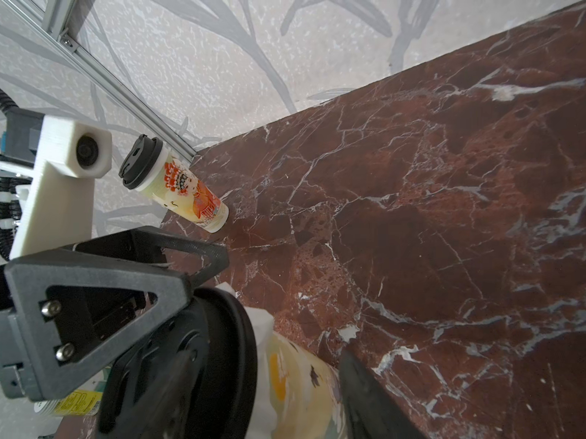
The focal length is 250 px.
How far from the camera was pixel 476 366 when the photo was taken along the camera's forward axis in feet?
0.663

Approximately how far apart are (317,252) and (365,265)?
64mm

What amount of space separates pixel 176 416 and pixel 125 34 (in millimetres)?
666

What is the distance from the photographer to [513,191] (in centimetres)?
24.8

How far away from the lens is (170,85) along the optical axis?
1.853 feet

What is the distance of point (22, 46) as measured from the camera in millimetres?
465

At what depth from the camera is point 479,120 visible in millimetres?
299

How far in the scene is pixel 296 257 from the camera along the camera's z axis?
339 mm

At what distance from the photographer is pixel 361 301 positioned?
26.7cm

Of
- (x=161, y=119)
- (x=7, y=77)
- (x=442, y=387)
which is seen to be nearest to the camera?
(x=442, y=387)

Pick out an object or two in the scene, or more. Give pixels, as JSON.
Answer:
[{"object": "cup wall", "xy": [301, 388]}]

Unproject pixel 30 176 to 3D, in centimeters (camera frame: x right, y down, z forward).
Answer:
(-15.3, -2.4, 12.7)

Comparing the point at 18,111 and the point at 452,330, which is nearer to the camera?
the point at 18,111

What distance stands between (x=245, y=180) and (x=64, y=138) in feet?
1.241

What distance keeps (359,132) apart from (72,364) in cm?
39.6

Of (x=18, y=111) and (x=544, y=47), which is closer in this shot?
(x=18, y=111)

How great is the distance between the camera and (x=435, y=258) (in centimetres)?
25.3

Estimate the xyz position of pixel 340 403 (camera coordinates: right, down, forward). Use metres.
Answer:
(0.031, 0.115, 0.170)
